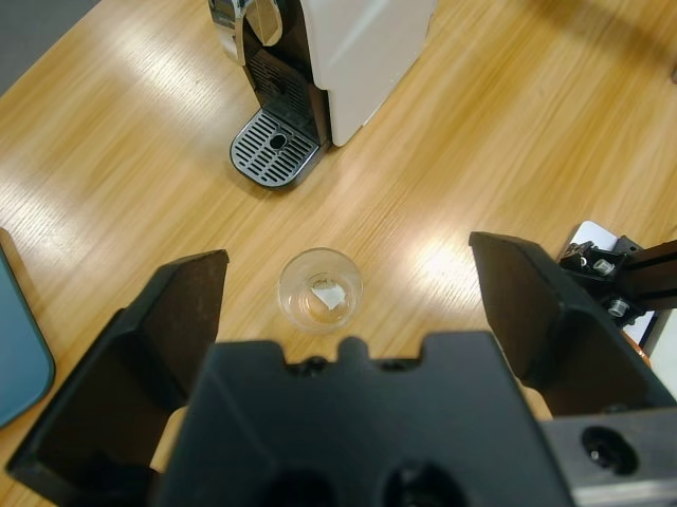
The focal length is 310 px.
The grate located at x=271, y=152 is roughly 3.2 in across.
